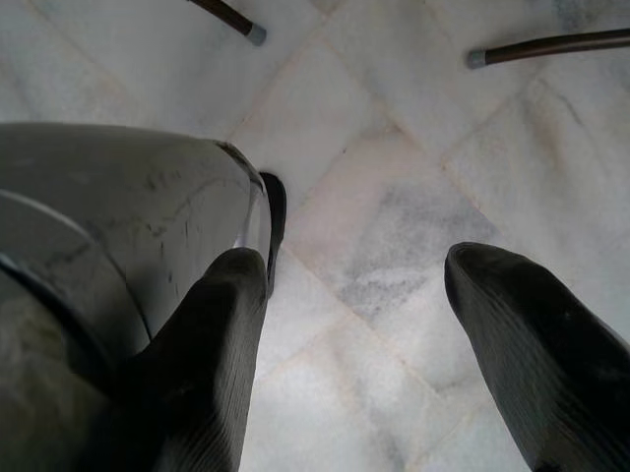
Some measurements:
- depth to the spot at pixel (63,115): 59.1 centimeters
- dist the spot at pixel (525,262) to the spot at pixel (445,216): 55.9 centimeters
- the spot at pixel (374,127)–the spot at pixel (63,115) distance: 46.8 centimeters
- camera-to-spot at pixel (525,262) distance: 7.7 centimeters
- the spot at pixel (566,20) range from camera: 58.3 centimeters
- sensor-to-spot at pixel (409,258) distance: 61.6 centimeters
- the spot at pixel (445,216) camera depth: 61.2 centimeters
